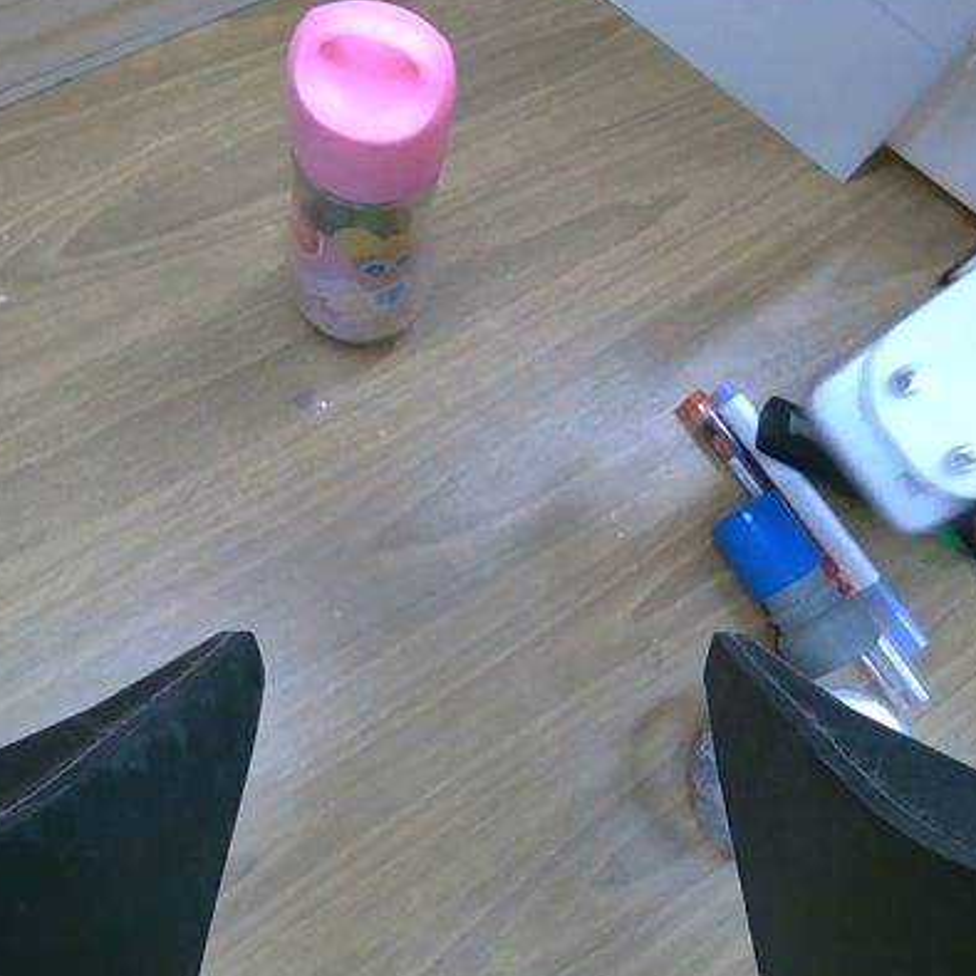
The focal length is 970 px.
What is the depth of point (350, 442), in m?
0.34
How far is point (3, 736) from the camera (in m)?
0.30
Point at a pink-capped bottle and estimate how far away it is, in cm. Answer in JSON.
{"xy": [370, 63], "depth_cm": 23.4}
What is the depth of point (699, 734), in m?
0.34
